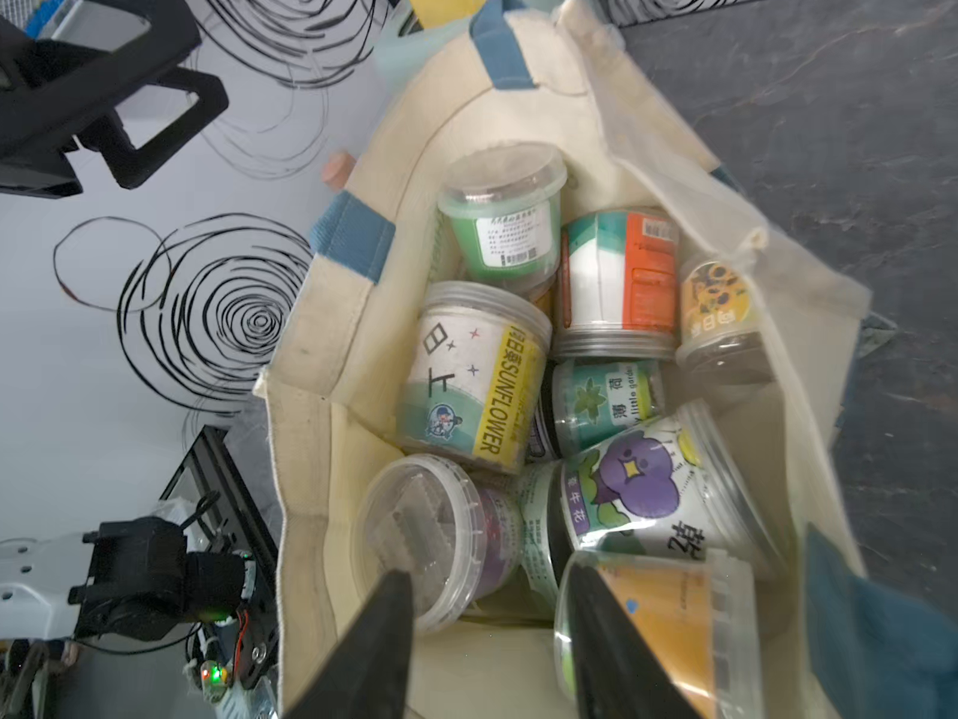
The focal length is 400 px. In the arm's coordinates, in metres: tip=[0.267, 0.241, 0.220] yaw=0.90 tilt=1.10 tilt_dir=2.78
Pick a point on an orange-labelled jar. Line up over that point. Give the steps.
Orange-labelled jar: at (667, 616)
Going straight down, the gripper lands at: (666, 608)
Gap right in the image ≈ 0.024 m
Gap up in the image ≈ -0.005 m
Image right, in the arm's axes = (cos(yaw), sin(yaw)) = (cos(0.90), sin(0.90)) = (0.622, 0.783)
Image up, in the arm's axes = (-sin(yaw), cos(yaw)) = (-0.783, 0.622)
Move = gap right × image right + gap up × image up = 0.024 × (0.622, 0.783) + (-0.005) × (-0.783, 0.622) = (0.019, 0.016) m
Goal = tip + move = (0.267, 0.241) + (0.019, 0.016) = (0.286, 0.257) m
Distance to move = √(0.019² + 0.016²) = 0.025 m
Lined up before the move (within 0.02 m)? 0.025 ≥ 0.02, so no
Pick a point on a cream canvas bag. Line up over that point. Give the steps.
Cream canvas bag: at (324, 435)
Going straight down, the gripper lands at: (666, 608)
Gap right in the image ≈ -0.099 m
Gap up in the image ≈ 0.061 m
Image right, in the arm's axes = (cos(yaw), sin(yaw)) = (cos(0.90), sin(0.90)) = (0.622, 0.783)
Image up, in the arm's axes = (-sin(yaw), cos(yaw)) = (-0.783, 0.622)
Move = gap right × image right + gap up × image up = -0.099 × (0.622, 0.783) + 0.061 × (-0.783, 0.622) = (-0.109, -0.040) m
Goal = tip + move = (0.267, 0.241) + (-0.109, -0.040) = (0.158, 0.201) m
Distance to move = √((-0.109)² + (-0.040)²) = 0.116 m
Lined up before the move (within 0.02 m)? 0.116 ≥ 0.02, so no
